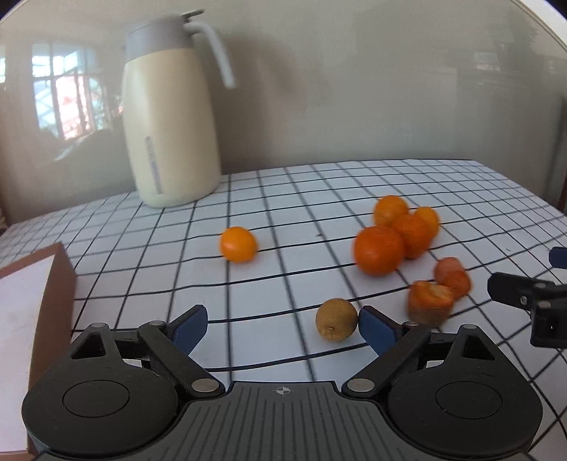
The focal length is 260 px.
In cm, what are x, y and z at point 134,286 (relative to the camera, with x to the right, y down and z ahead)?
(-13.6, 3.8, 21.3)

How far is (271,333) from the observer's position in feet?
0.554

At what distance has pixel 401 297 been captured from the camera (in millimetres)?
186

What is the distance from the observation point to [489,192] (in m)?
0.344

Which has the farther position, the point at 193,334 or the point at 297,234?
the point at 297,234

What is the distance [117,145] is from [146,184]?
18.2 centimetres

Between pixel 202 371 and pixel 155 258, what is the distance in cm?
21.2

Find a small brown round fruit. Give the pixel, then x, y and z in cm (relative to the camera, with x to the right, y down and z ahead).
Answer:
[336, 319], at (2.9, 4.0, 13.9)

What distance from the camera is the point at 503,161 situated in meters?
0.546

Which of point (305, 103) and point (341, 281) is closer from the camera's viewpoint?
point (341, 281)

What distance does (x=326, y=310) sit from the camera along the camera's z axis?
14.4 centimetres

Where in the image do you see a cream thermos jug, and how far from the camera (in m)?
[170,117], 0.282 m

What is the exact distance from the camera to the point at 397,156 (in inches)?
19.82

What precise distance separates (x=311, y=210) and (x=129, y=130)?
0.264 metres

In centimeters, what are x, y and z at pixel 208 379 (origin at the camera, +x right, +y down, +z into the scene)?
(-2.0, 3.6, 6.3)

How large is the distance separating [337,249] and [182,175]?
0.221 m

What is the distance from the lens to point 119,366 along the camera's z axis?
6.0cm

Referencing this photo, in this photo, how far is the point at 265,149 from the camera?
0.461 metres

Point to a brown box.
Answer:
(32, 319)

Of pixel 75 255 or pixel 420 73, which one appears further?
pixel 420 73
